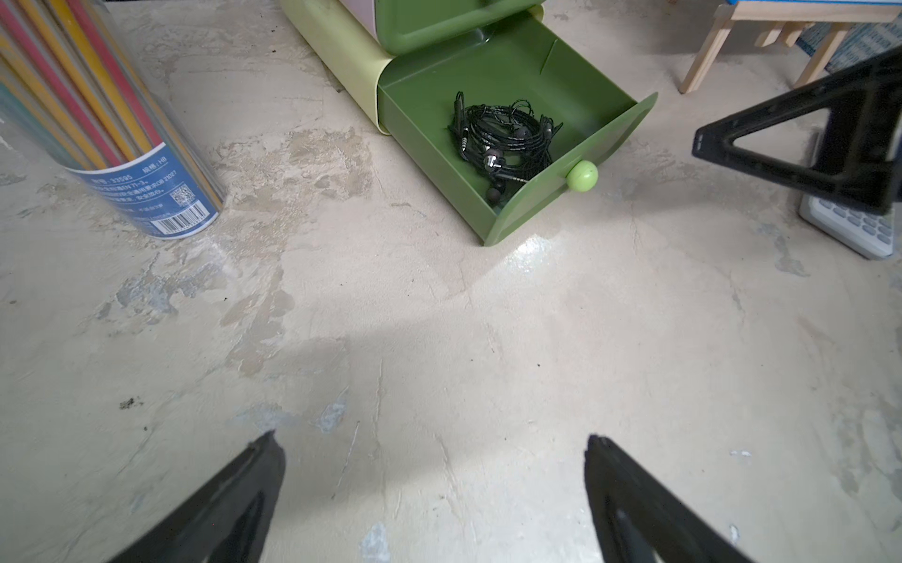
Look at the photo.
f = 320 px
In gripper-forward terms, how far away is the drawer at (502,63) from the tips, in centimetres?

Estimated 36.6 cm.

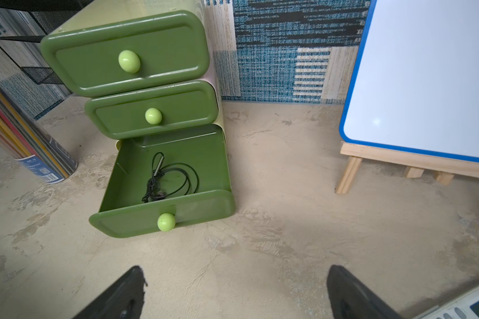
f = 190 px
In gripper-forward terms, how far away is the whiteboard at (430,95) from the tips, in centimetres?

Estimated 16.4 cm.

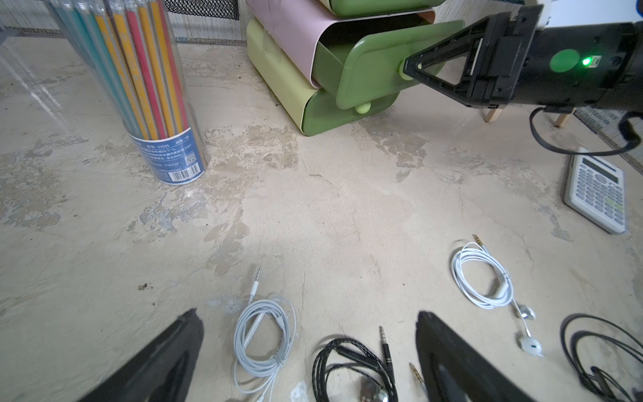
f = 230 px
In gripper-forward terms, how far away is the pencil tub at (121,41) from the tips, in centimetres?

Estimated 11.5 cm.

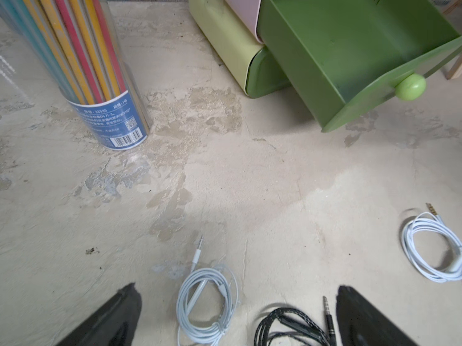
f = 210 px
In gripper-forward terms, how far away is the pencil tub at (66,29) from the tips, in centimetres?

Estimated 10.5 cm.

